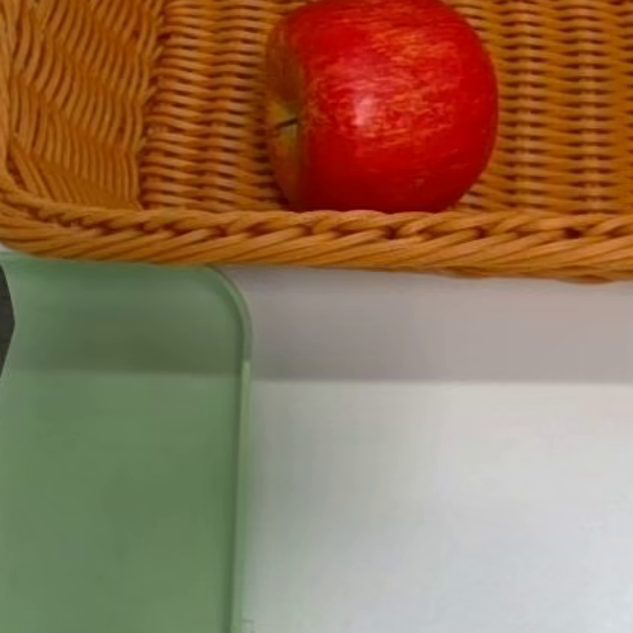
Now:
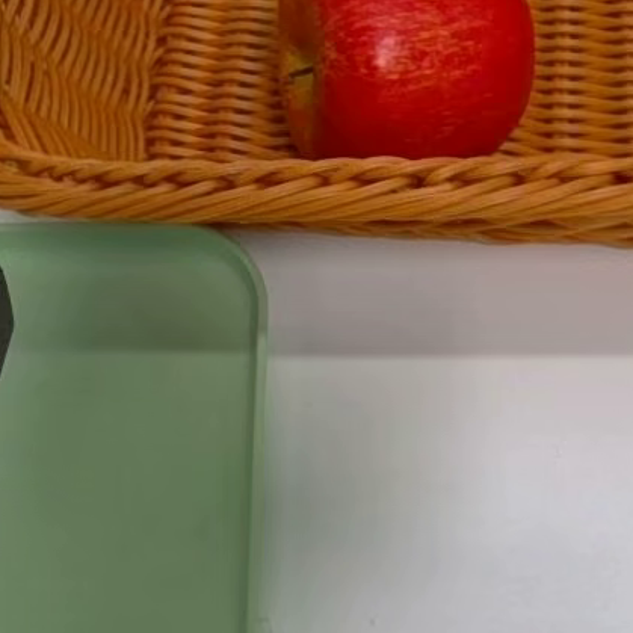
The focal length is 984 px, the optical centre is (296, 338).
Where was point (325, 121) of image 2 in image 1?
[308, 171]
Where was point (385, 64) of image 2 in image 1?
[363, 123]
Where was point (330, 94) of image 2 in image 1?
[312, 148]
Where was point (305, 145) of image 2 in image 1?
[289, 190]
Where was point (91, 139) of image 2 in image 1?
[90, 178]
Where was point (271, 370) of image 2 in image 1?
[254, 393]
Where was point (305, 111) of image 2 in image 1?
[289, 158]
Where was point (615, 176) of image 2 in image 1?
[567, 231]
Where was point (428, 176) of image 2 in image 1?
[401, 228]
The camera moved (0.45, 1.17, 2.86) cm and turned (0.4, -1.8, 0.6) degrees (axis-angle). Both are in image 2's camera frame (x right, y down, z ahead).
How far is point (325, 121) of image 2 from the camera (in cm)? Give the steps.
In image 1: (308, 171)
Lens distortion: small
With the camera's turn undone = (308, 171) rotated by (-0.4, 1.8, -0.6) degrees = (337, 178)
Parallax in y = 178 − 121 = 57 px
Pixels from centre = 178 − 338 = -160 px
Depth = (focal length × move down − pixels from centre × move ahead) ÷ parallax = (984 × 1.17 − (-160) × 2.86) ÷ 57 = (1151.28 − (-457.6)) ÷ 57 = 1608.88 ÷ 57 = 28.2 cm
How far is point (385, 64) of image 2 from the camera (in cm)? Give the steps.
In image 1: (363, 123)
Lens distortion: small
With the camera's turn undone = (363, 123) rotated by (-0.4, 1.8, -0.6) degrees = (392, 129)
Parallax in y = 129 − 64 = 65 px
Pixels from centre = 129 − 338 = -209 px
Depth = (focal length × move down − pixels from centre × move ahead) ÷ parallax = (984 × 1.17 − (-209) × 2.86) ÷ 65 = (1151.28 − (-597.74)) ÷ 65 = 1749.02 ÷ 65 = 26.9 cm
